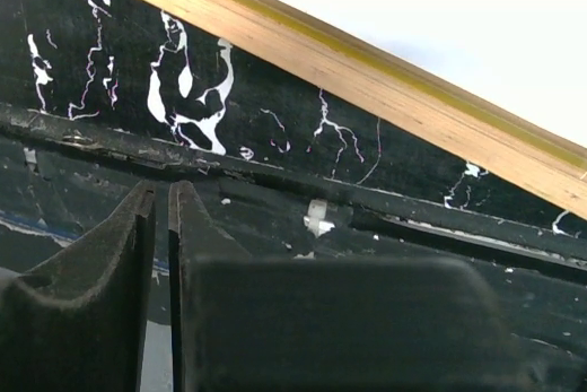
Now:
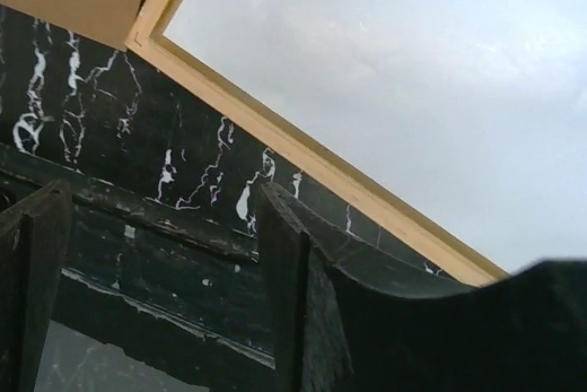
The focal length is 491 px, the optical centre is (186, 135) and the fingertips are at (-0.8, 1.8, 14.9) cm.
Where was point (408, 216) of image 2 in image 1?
[420, 89]
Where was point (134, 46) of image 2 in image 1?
out of view
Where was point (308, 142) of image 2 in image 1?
out of view
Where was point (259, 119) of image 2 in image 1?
out of view
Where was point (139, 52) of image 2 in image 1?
out of view
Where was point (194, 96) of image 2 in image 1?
out of view
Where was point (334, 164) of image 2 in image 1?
[269, 15]
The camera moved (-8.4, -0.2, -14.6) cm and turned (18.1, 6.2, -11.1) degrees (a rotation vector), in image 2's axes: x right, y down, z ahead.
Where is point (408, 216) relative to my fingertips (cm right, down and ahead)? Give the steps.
Same point in image 1: (420, 89)
Lens distortion: small
With the camera's turn undone = (420, 89) rotated by (-18.1, -6.2, 11.1) degrees = (354, 285)
Parallax in y = 285 − 216 = 69 px
Pixels from centre = 285 − 135 = 150 px
Depth = (focal length × move down − pixels from centre × move ahead) / parallax = (491 × (-0.2) − 150 × (-14.6)) / 69 = (-98.2 − (-2190)) / 69 = 2091.8 / 69 = 30.3 cm
Right of the camera = (x − centre x) × depth / focal length = (408 − 186) × 30.3 / 491 = 13.7 cm
Down from the camera = (y − centre y) × depth / focal length = (216 − 135) × 30.3 / 491 = 5.0 cm
From the fingertips = (right, down, depth) − fingertips = (13.7, 5.0, 30.3) − (-0.8, 1.8, 14.9) = (14.5, 3.2, 15.4) cm
If I closed now, would that point be between the fingertips? no
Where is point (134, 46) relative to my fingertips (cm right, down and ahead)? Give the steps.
Same point in image 1: out of view, so can't triangulate
Depth by eye ≈ 35.1 cm
Right of the camera = (x − centre x) × depth / focal length = (134 − 186) × 35.1 / 491 = -3.7 cm
Down from the camera = (y − centre y) × depth / focal length = (46 − 135) × 35.1 / 491 = -6.4 cm
From the fingertips = (right, down, depth) − fingertips = (-3.7, -6.4, 35.1) − (-0.8, 1.8, 14.9) = (-2.9, -8.2, 20.2) cm
If I closed now, would that point be between the fingertips? no
